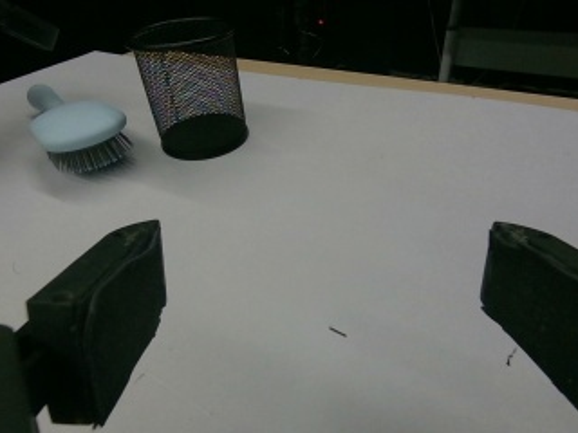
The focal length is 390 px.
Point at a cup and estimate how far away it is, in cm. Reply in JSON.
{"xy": [183, 49], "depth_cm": 28.8}
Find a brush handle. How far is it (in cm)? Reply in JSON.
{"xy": [42, 96], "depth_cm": 41.9}
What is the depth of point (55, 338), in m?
0.061
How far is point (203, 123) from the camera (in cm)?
32.9
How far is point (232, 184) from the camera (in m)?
0.313
